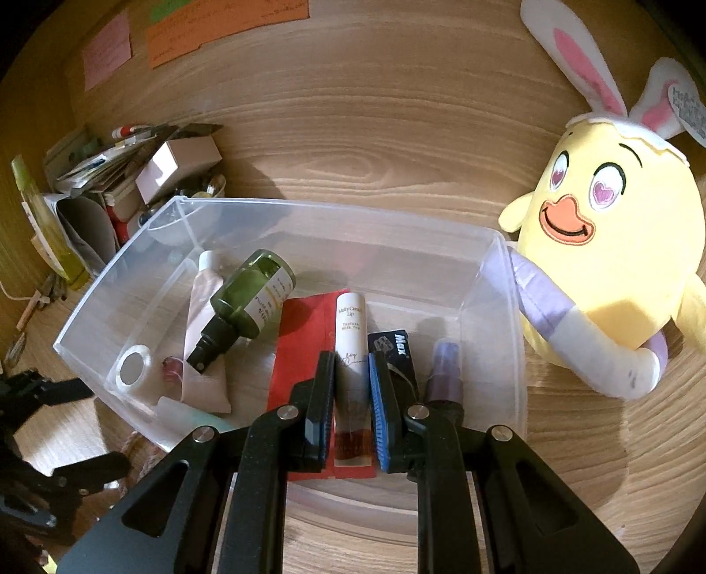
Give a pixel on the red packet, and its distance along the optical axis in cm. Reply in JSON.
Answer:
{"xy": [300, 348], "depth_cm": 17.1}

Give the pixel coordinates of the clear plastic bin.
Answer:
(274, 207)

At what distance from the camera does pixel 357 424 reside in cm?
10.0

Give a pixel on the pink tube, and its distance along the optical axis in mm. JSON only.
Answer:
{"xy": [205, 390], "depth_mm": 149}

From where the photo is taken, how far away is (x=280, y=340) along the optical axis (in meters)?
0.18

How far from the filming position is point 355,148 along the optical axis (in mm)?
224

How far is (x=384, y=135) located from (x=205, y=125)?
0.18m

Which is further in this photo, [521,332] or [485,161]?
[485,161]

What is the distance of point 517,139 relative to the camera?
170mm

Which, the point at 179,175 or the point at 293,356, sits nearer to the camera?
the point at 293,356

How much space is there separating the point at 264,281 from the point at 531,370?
200mm

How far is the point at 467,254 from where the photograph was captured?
0.16 metres

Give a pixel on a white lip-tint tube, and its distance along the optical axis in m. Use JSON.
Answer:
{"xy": [350, 353], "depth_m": 0.117}

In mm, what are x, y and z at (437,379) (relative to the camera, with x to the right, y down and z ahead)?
(51, 50, 146)

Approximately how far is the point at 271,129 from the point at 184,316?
7.58 inches

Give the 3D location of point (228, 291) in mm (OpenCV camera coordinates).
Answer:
(-79, -1, 169)

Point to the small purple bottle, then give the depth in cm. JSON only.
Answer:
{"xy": [446, 366], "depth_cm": 15.1}

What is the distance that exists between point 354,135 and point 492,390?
0.22 m

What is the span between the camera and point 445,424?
0.237 ft

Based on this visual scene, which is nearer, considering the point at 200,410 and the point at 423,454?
the point at 423,454

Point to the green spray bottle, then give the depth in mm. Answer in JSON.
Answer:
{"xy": [249, 293], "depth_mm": 168}

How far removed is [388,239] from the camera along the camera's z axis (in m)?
0.17

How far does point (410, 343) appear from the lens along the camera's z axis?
0.18 m
